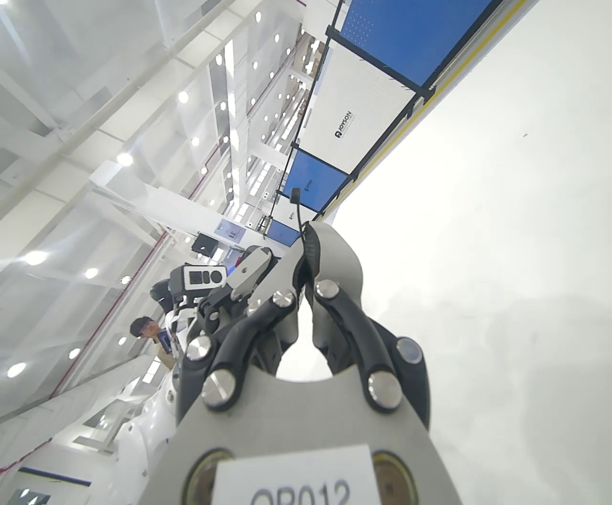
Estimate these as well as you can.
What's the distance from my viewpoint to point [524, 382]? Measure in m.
0.12 m
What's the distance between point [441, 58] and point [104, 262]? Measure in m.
7.72 m
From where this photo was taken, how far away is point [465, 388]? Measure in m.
0.15 m
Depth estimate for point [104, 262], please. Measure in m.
5.50 m
